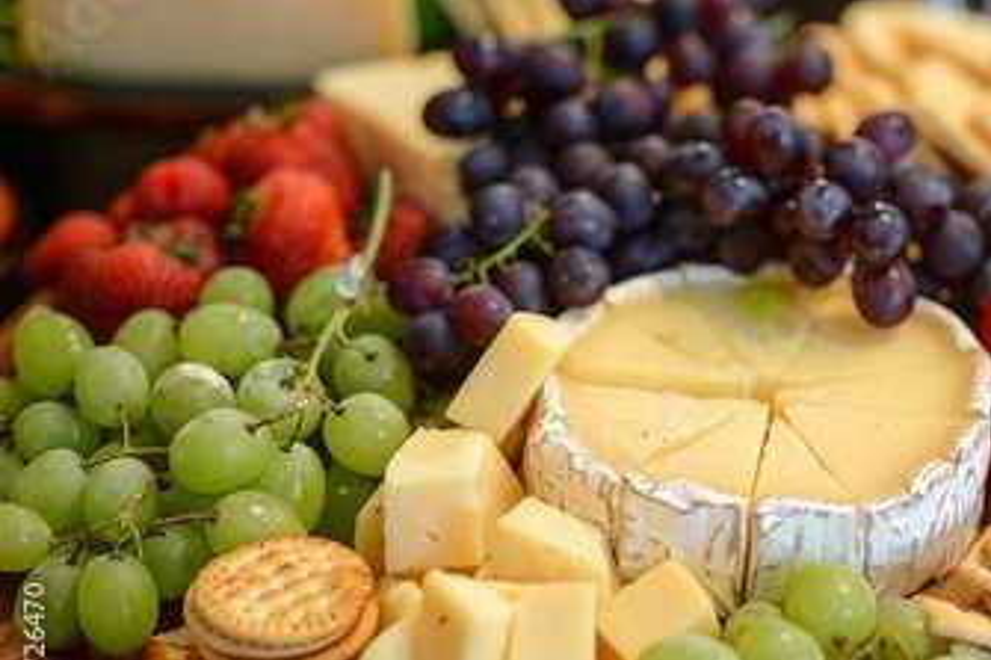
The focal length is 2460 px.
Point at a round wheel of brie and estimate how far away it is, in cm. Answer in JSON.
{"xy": [767, 433], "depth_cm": 60.8}
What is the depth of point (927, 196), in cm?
64.1
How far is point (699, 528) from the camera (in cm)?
57.1
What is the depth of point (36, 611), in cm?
56.5
